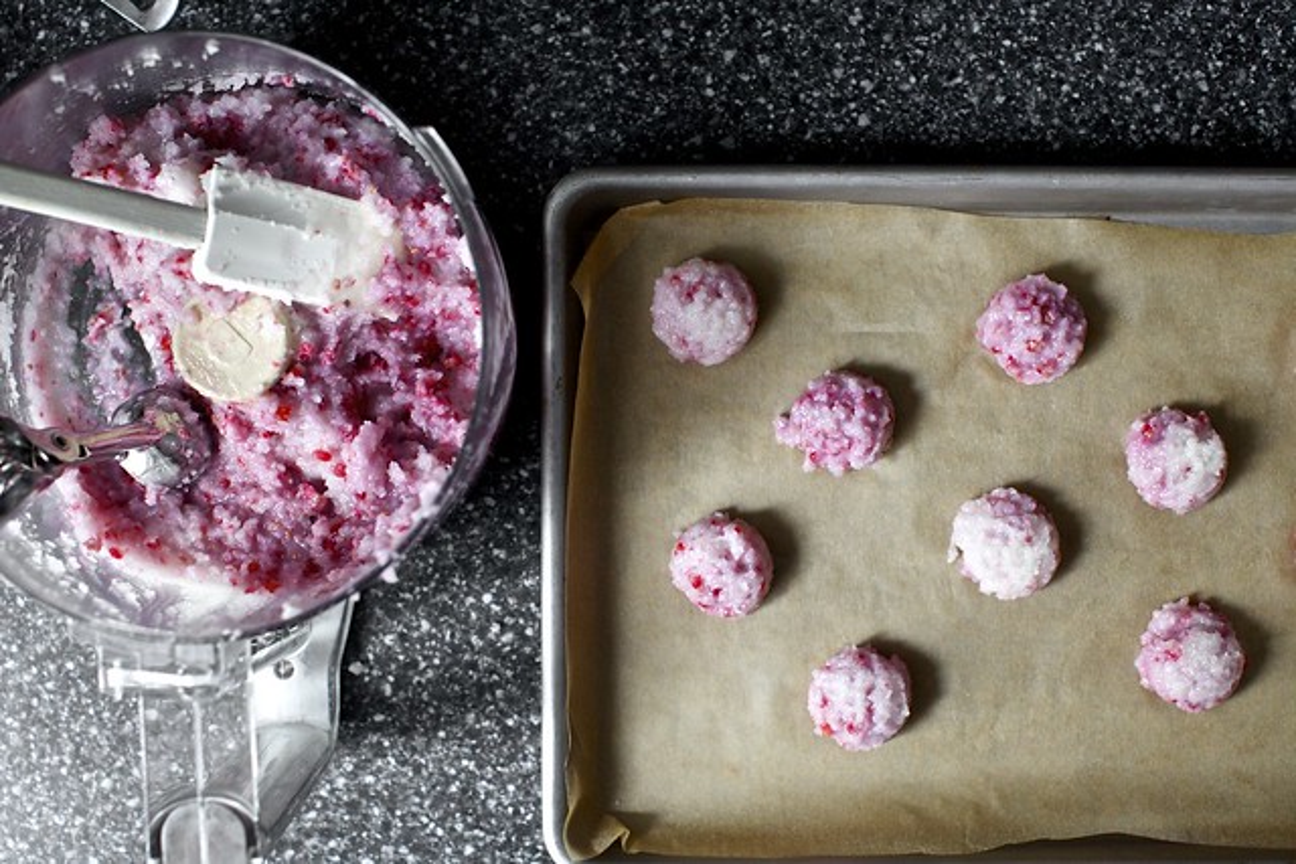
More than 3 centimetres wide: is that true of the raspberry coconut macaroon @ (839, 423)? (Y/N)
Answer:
Y
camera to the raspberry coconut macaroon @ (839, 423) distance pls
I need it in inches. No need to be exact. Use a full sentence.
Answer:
The raspberry coconut macaroon @ (839, 423) is at a depth of 31 inches.
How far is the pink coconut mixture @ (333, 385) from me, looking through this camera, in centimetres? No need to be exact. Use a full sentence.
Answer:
The pink coconut mixture @ (333, 385) sits 78 centimetres from the camera.
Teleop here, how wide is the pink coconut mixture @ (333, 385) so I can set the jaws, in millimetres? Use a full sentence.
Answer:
The pink coconut mixture @ (333, 385) is approximately 172 millimetres in width.
